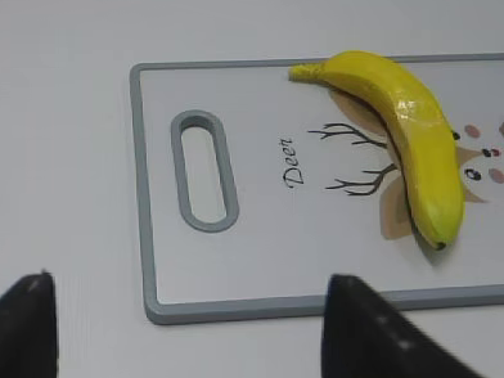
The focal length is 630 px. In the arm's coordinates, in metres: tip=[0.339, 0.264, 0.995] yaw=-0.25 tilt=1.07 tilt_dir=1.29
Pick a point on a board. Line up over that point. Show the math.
Board: at (304, 277)
Going straight down, the gripper lands: below the image
Error right in the image ≈ 0.089 m
Error up in the image ≈ 0.148 m
Image right, in the arm's axes = (cos(yaw), sin(yaw)) = (cos(-0.25), sin(-0.25)) = (0.969, -0.247)
Image up, in the arm's axes = (-sin(yaw), cos(yaw)) = (0.247, 0.969)
Move = error right * image right + error up * image up = 0.089 * (0.969, -0.247) + 0.148 * (0.247, 0.969) = (0.123, 0.121) m
Target = tip + move = (0.339, 0.264) + (0.123, 0.121) = (0.462, 0.385) m
Length of the move = sqrt(0.123^2 + 0.121^2) = 0.173 m
Lined up before the move (within 0.02 m)? 0.173 >= 0.02, so no
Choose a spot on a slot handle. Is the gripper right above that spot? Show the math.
Slot handle: at (203, 170)
Going straight down, the gripper lands: below the image
Error right in the image ≈ 0.029 m
Error up in the image ≈ 0.235 m
Image right, in the arm's axes = (cos(yaw), sin(yaw)) = (cos(-0.25), sin(-0.25)) = (0.969, -0.247)
Image up, in the arm's axes = (-sin(yaw), cos(yaw)) = (0.247, 0.969)
Move = error right * image right + error up * image up = 0.029 * (0.969, -0.247) + 0.235 * (0.247, 0.969) = (0.086, 0.221) m
Target = tip + move = (0.339, 0.264) + (0.086, 0.221) = (0.425, 0.485) m
Length of the move = sqrt(0.086^2 + 0.221^2) = 0.237 m
Lined up (within 0.02 m)? 0.237 >= 0.02, so no
